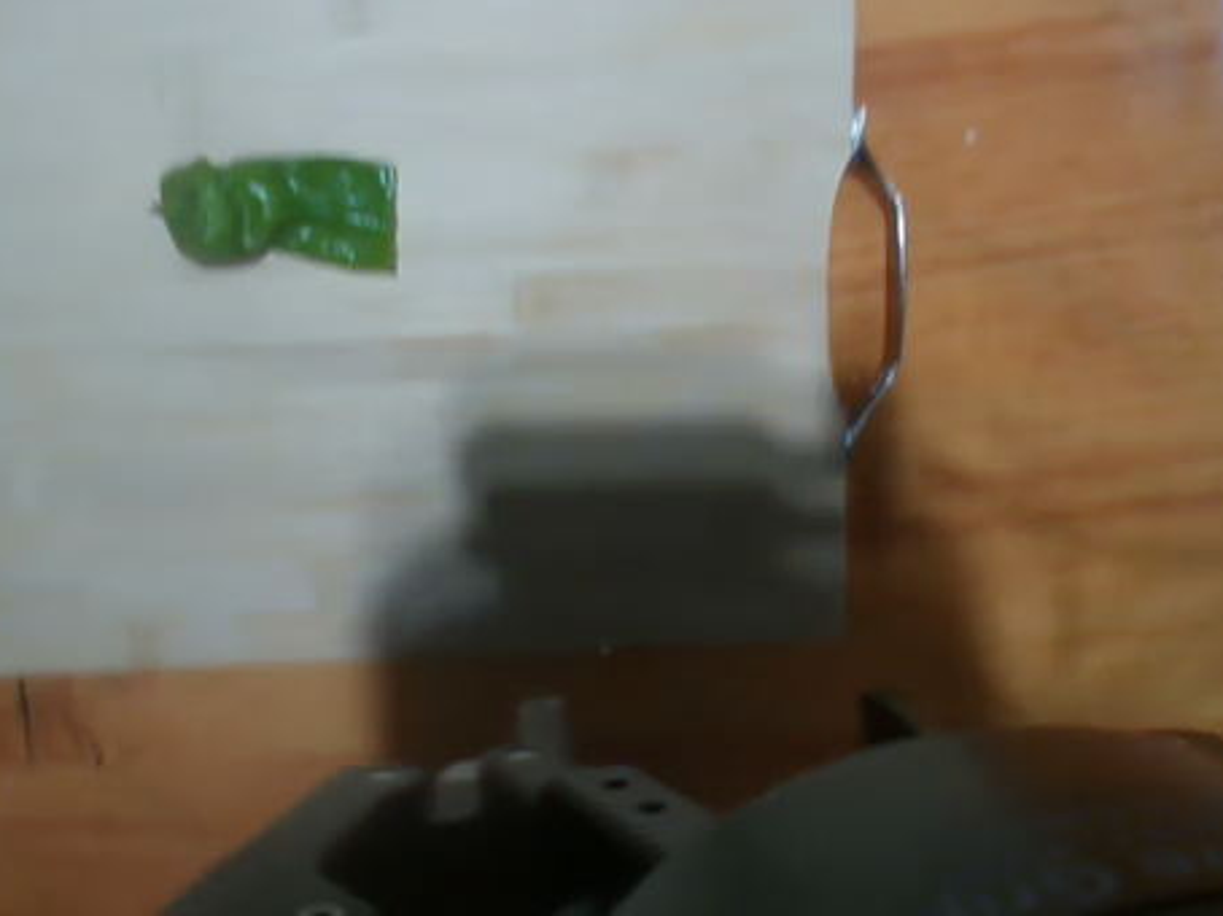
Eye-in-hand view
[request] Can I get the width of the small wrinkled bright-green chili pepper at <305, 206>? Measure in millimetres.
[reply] Maybe 27 millimetres.
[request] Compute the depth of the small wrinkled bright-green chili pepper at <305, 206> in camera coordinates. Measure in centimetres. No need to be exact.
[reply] 38 centimetres or so.
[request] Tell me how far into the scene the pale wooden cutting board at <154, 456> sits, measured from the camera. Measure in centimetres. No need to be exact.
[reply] Close to 40 centimetres.
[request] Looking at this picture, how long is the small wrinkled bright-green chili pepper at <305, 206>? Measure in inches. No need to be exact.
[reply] That's around 3 inches.
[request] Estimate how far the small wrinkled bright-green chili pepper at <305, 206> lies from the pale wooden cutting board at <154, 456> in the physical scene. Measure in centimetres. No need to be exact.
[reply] Straight line: 10 centimetres.
